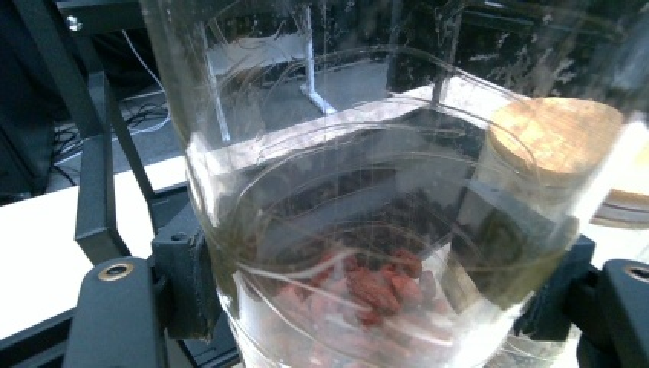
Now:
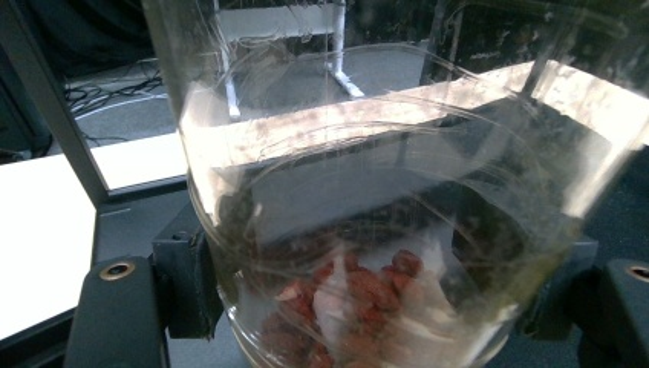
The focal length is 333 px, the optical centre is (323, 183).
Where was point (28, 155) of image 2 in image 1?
[28, 196]
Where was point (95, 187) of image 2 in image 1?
[147, 188]
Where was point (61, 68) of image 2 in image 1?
[49, 112]
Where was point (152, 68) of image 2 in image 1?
[136, 105]
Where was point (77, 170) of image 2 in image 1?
[137, 178]
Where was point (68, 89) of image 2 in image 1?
[57, 132]
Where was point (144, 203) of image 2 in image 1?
[177, 196]
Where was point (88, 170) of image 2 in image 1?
[143, 178]
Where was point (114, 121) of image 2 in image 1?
hidden
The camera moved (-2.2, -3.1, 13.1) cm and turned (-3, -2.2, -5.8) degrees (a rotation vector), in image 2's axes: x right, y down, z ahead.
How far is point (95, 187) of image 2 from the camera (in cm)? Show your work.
Same point in image 1: (147, 188)
Lens distortion: small
Without the rotation = (147, 188) rotated by (3, 2.2, 5.8) degrees = (164, 154)
Parallax in x = 164 - 95 = 69 px
Pixels from centre = 164 - 323 = -159 px
Depth = (focal length × move right - pixels from centre × move ahead) / parallax = (333 × (-2.2) - (-159) × 13.1) / 69 = (-732.6 - (-2082.9)) / 69 = 1350.3 / 69 = 19.6 cm
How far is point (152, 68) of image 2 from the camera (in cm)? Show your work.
Same point in image 1: (136, 105)
Lens distortion: small
Without the rotation = (136, 105) rotated by (3, 2.2, 5.8) degrees = (159, 70)
Parallax in x = 159 - 152 = 7 px, too small to triangulate
Depth by eye ≈ 194.2 cm
